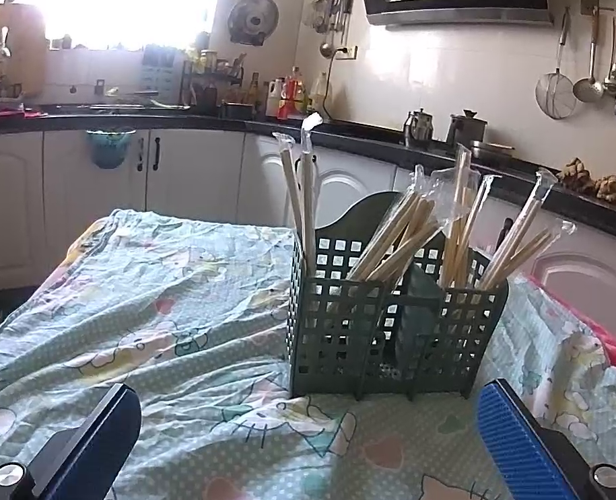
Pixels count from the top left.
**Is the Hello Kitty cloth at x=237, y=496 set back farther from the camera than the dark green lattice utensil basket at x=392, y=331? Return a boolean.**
False

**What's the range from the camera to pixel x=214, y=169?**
165.9 centimetres.

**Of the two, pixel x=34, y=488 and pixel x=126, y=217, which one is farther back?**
Pixel x=126, y=217.

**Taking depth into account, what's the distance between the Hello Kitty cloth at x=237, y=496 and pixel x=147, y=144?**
146.8 centimetres.

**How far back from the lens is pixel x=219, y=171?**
167.9 centimetres.

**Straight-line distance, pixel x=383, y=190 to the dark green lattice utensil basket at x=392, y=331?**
84.6 centimetres.

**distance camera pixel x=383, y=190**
114.0 centimetres.

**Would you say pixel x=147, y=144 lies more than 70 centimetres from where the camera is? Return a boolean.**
True

